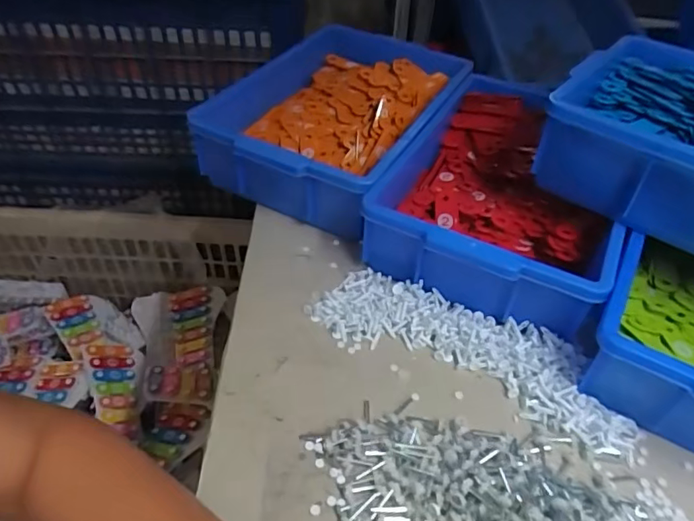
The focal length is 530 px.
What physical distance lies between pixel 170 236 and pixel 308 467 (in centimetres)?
77.3

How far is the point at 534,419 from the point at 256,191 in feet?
1.273

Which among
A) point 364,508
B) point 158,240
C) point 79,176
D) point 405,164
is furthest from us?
point 79,176

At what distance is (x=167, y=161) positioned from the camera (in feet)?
3.935

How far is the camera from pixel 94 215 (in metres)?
1.071

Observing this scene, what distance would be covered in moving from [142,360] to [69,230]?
30.8cm

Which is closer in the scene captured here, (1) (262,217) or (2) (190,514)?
(2) (190,514)

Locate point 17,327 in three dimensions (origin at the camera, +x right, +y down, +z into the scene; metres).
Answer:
(-0.670, 0.137, 1.070)

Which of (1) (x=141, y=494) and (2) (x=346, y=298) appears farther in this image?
(2) (x=346, y=298)

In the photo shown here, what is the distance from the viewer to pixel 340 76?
0.801 metres

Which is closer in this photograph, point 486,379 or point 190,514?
point 190,514

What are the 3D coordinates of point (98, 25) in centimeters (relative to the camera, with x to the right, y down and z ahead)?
(-45.8, -43.3, 97.0)

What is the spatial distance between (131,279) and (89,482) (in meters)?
0.900

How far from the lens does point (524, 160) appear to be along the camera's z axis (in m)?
0.624

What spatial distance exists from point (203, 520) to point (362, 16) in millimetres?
1044

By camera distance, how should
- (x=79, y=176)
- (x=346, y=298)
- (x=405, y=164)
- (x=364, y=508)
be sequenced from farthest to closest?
(x=79, y=176) > (x=405, y=164) > (x=346, y=298) > (x=364, y=508)

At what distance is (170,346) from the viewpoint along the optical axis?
1056mm

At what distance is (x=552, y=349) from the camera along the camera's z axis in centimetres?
50.6

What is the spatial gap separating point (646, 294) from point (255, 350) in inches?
16.03

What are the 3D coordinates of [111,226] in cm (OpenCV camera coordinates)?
(-48.2, -7.0, 107.5)

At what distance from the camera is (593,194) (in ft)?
1.740

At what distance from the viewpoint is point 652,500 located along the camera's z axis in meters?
0.422

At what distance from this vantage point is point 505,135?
0.658 m
